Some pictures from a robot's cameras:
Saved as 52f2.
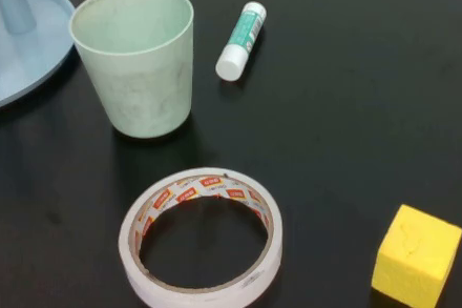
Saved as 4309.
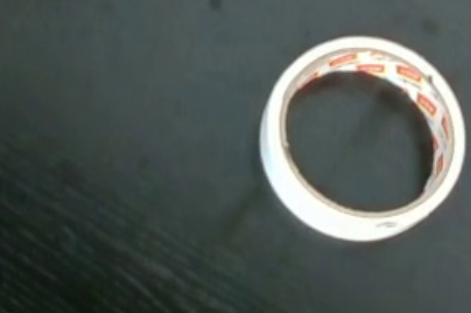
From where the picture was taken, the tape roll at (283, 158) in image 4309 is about 44.7 cm away.
